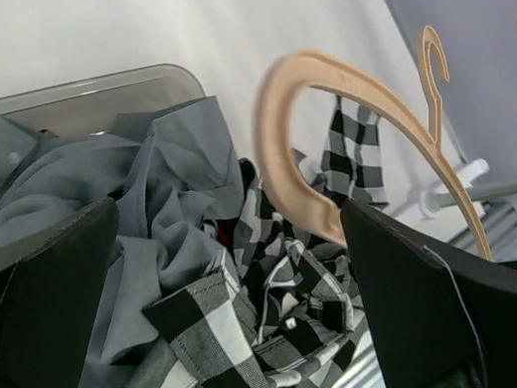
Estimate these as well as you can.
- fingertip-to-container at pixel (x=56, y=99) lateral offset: 20.0 centimetres left
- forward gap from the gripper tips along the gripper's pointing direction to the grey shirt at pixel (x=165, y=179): 14.7 centimetres
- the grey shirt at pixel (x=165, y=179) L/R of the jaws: left
